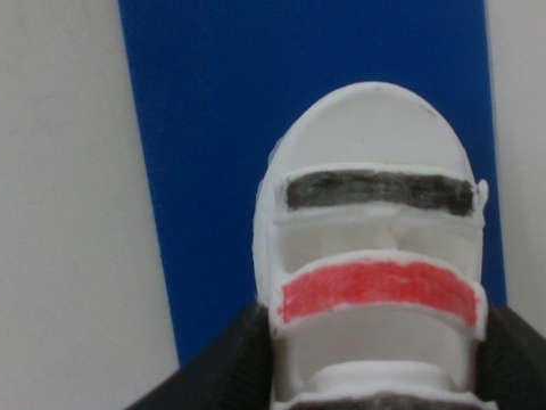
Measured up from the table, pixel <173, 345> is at 0.0cm.
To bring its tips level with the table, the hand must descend 3.7cm.
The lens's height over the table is 15.0cm.
